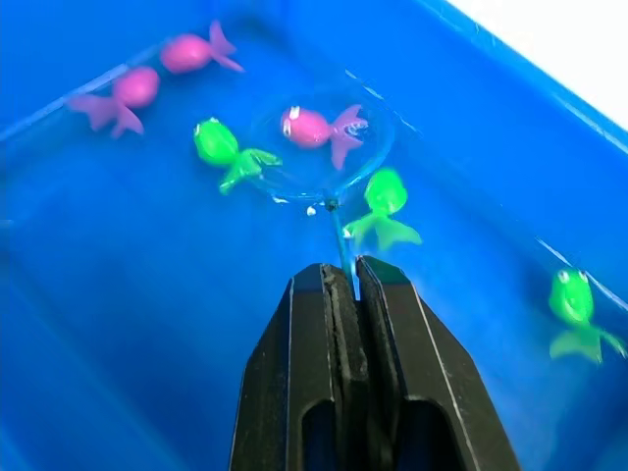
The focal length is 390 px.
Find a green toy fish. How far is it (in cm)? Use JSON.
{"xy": [385, 195], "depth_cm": 15.9}
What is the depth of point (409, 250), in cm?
16.1
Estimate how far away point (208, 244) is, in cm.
15.4
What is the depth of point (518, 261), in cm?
16.5
